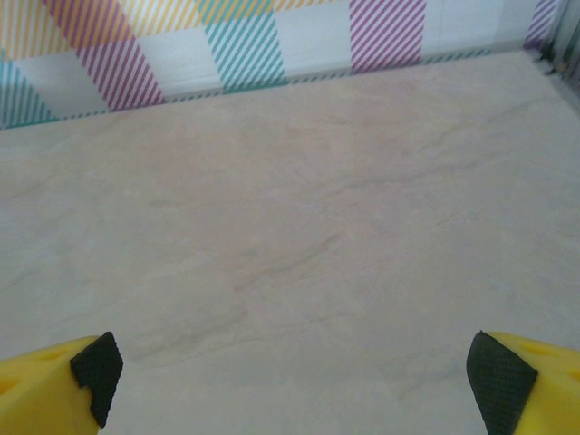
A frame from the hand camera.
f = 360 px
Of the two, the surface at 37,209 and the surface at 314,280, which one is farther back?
the surface at 37,209
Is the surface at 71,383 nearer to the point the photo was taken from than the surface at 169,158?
yes
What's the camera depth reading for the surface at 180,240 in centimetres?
32.4 cm
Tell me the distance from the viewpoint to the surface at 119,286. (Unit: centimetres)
30.4 cm
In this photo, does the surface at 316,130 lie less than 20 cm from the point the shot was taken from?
no
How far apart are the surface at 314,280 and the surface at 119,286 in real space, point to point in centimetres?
16.7 cm
